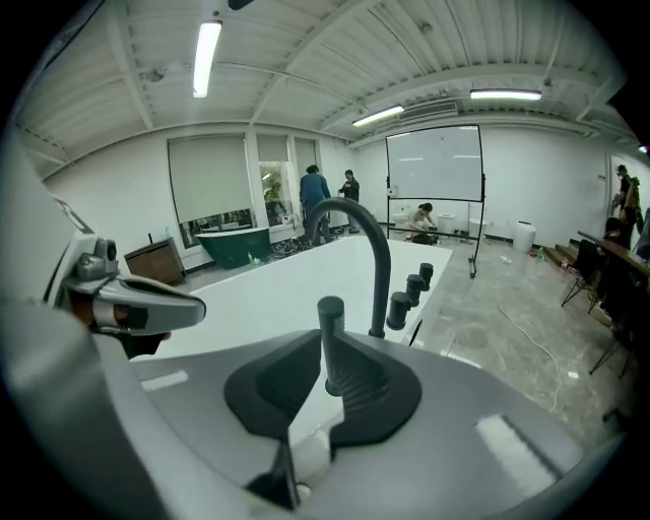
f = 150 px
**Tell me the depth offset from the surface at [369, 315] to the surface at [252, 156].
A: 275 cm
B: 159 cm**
B

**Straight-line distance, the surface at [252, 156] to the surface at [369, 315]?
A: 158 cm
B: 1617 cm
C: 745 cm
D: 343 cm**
D

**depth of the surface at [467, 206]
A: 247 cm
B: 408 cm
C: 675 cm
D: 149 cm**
A

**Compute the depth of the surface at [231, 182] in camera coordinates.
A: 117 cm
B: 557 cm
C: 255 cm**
C

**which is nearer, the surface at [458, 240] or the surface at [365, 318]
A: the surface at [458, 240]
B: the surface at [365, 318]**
B

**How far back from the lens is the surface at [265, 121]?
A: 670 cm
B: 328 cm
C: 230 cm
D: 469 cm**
C

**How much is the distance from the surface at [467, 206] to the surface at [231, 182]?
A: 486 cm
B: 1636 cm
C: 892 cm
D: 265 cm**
A

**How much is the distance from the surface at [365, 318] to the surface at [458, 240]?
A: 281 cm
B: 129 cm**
A

